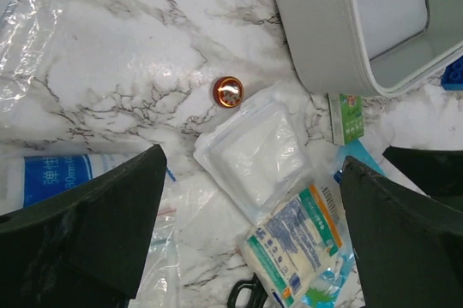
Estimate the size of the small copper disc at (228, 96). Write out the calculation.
Actual span ≈ 2.5 cm
Opposite edges: (228, 76), (228, 108)
Span in the image = 108 - 76 = 32 px
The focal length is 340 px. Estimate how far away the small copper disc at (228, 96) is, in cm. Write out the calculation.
Distance from the camera = focal length * actual span / span in the image = 340 * 2.5 / 32 = 26.6 cm
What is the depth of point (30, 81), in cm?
19.7
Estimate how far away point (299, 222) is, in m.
0.328
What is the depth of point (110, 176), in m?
0.109
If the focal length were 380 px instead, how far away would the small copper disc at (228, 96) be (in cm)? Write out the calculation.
Distance from the camera = focal length * actual span / span in the image = 380 * 2.5 / 32 = 29.7 cm
